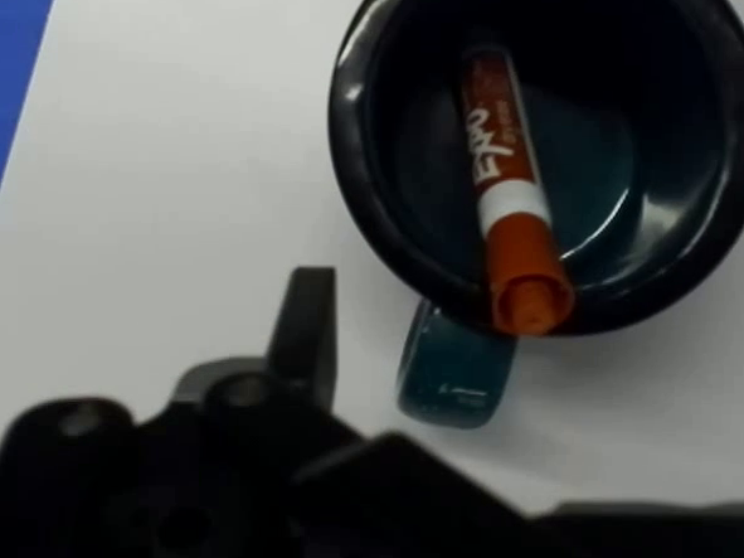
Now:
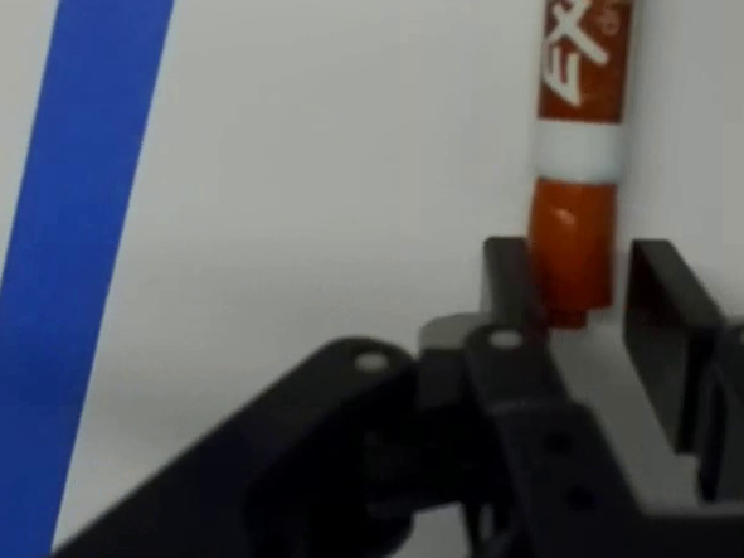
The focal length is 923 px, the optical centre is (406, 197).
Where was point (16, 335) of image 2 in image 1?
out of view
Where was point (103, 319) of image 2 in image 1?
out of view
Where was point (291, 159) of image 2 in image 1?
hidden
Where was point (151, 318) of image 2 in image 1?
out of view
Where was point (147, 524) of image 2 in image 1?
on the gripper
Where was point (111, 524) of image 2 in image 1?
on the gripper
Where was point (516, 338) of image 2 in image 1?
on the gripper
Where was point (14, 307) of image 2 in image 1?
out of view
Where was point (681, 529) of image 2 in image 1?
on the gripper
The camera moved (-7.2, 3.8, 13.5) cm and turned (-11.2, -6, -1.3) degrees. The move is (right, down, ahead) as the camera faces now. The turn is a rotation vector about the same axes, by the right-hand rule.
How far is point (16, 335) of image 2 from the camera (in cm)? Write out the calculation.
Same point in image 1: out of view, so can't triangulate
Depth by eye ≈ 20.0 cm
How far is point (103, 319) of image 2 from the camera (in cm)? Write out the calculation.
Same point in image 1: out of view, so can't triangulate
Depth by eye ≈ 19.7 cm
